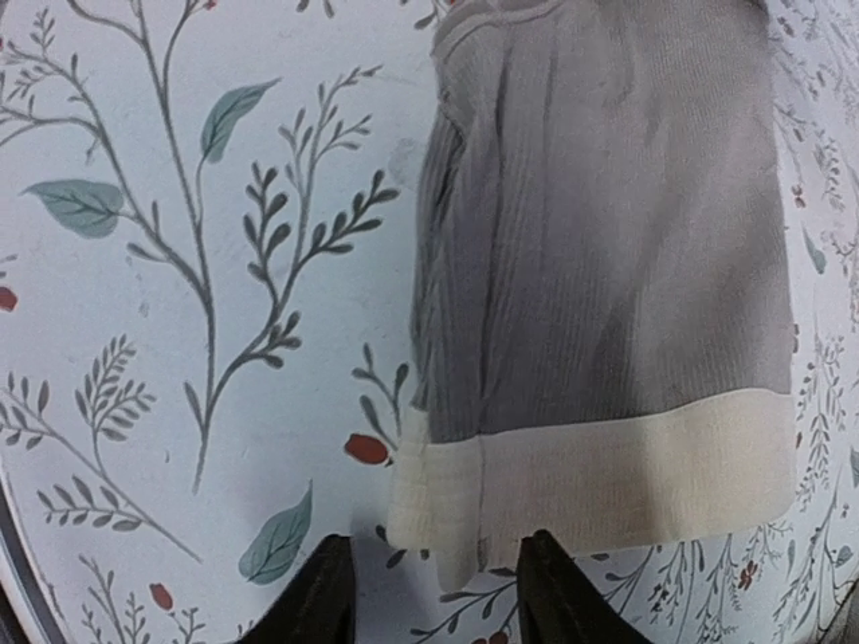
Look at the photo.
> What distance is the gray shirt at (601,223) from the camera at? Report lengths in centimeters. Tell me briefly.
Approximately 12.4cm.
